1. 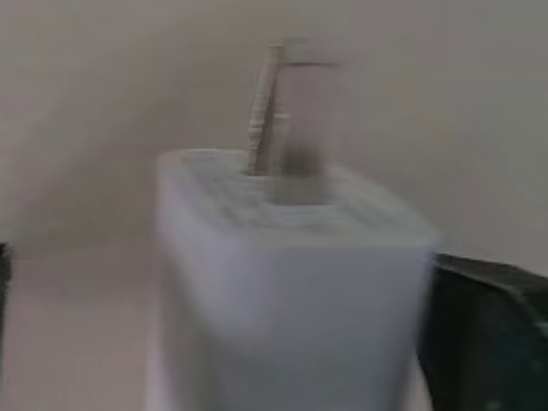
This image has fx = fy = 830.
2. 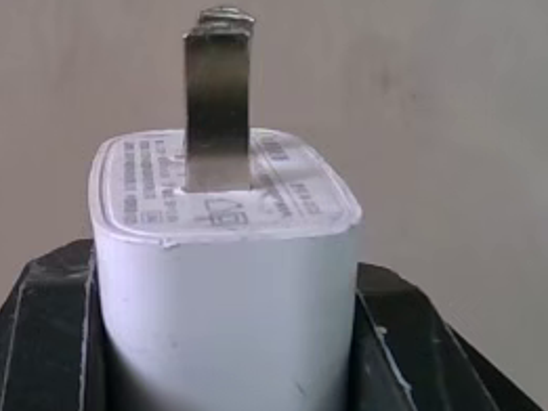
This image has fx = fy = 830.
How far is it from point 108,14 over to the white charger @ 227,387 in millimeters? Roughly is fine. 72 millimetres.
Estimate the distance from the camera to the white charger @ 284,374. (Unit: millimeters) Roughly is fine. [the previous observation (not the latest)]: 81 millimetres.
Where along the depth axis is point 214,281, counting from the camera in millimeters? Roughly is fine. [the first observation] 80 millimetres.
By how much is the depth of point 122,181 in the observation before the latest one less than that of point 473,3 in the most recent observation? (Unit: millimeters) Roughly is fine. 28 millimetres.
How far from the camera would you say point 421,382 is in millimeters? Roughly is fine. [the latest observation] 71 millimetres.
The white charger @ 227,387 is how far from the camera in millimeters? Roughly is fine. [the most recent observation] 71 millimetres.
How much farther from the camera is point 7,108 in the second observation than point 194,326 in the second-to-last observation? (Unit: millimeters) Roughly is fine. 42 millimetres.
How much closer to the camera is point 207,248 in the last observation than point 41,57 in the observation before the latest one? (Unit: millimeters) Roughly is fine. 32 millimetres.
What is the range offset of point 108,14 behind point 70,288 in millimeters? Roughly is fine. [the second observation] 46 millimetres.
